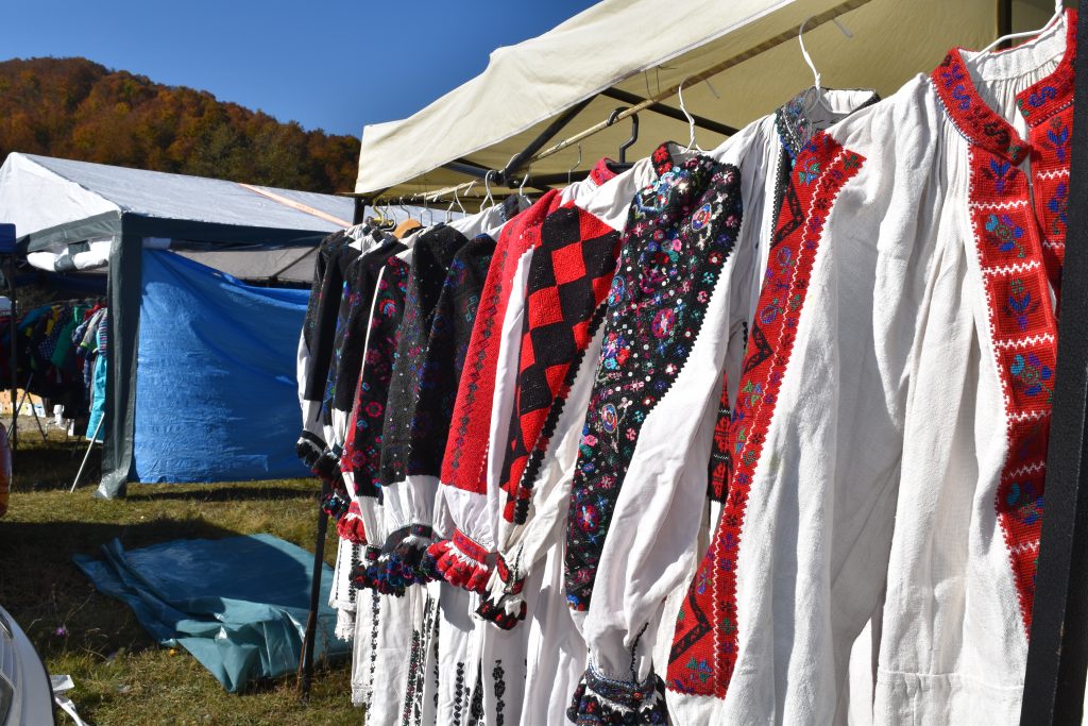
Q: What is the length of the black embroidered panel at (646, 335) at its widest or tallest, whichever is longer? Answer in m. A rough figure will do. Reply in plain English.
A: The longest measurement of the black embroidered panel at (646, 335) is around 0.5 meters.
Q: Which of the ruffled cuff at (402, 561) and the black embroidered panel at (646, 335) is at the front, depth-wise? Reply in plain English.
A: Of the ruffled cuff at (402, 561) and the black embroidered panel at (646, 335), the one in front from the camera's view is the black embroidered panel.
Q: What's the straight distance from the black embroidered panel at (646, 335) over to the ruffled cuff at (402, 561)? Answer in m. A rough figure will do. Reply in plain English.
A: The vector from the black embroidered panel at (646, 335) to the ruffled cuff at (402, 561) has a length of 0.5 meters.
